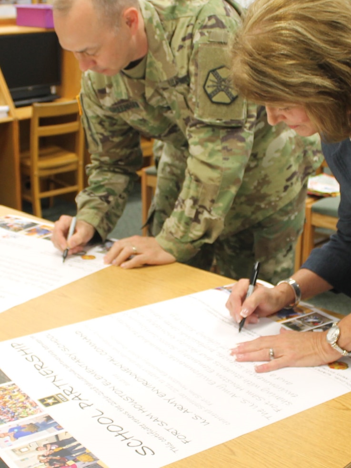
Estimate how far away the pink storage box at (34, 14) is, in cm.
434.8
